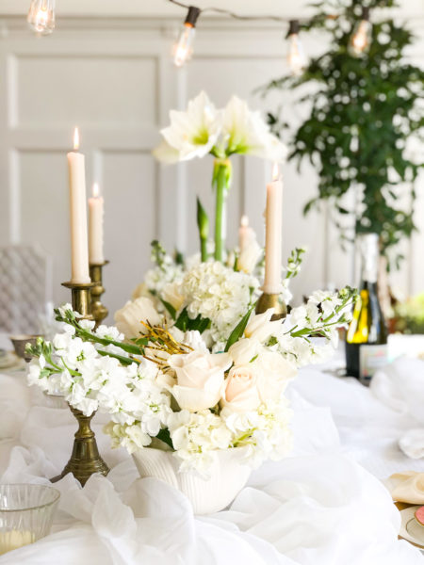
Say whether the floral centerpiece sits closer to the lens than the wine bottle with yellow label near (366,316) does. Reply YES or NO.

YES

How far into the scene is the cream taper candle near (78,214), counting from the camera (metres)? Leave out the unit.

1.37

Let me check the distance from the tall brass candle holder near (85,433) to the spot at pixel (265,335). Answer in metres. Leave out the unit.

0.29

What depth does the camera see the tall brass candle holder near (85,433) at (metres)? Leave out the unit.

1.34

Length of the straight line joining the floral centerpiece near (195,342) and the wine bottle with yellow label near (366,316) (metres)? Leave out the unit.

1.01

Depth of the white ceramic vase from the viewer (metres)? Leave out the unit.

1.19

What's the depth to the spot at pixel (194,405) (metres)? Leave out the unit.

1.15

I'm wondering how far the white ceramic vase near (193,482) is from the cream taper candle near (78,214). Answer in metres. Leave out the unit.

0.40

